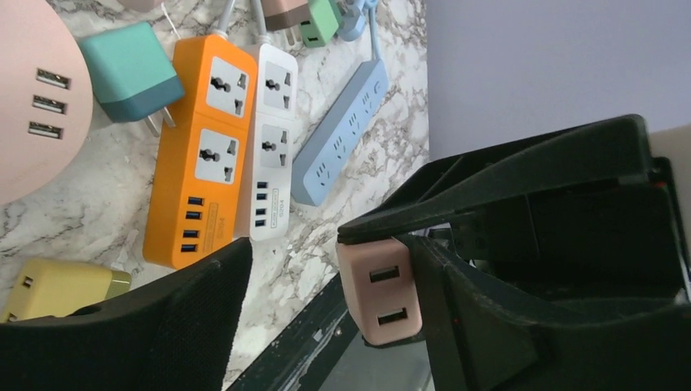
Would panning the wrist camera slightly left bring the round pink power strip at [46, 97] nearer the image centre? yes
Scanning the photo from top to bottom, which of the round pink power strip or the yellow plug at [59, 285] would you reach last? the yellow plug
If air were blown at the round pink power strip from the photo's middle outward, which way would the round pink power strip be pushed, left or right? left
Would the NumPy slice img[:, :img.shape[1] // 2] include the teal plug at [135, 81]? yes
